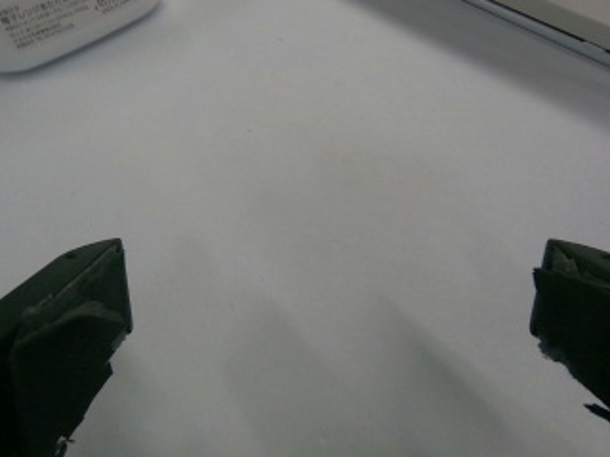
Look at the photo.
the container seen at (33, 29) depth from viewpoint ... 17.9 cm
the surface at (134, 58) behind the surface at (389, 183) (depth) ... 3.8 cm
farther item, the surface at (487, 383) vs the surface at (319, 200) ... the surface at (319, 200)
